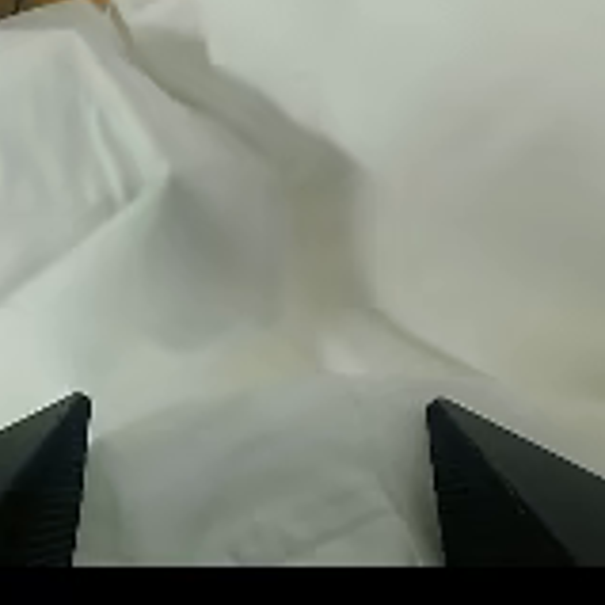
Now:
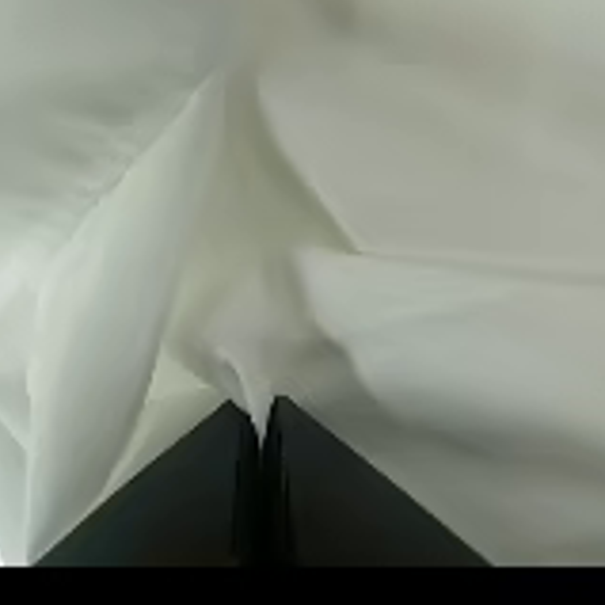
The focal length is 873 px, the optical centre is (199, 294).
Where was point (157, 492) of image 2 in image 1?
on the gripper
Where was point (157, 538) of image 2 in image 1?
on the gripper
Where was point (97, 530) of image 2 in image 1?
on the gripper
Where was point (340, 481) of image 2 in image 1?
on the gripper
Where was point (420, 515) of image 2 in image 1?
on the gripper
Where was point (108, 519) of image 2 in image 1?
on the gripper
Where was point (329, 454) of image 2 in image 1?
on the gripper
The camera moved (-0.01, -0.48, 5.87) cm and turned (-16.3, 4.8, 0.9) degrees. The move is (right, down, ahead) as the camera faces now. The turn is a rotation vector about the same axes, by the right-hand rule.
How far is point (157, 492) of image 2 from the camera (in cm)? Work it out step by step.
In image 1: it moves with the camera, so can't triangulate
Estimated depth ≈ 12.4 cm
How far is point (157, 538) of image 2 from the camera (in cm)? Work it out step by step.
In image 1: it moves with the camera, so can't triangulate
Estimated depth ≈ 11.0 cm
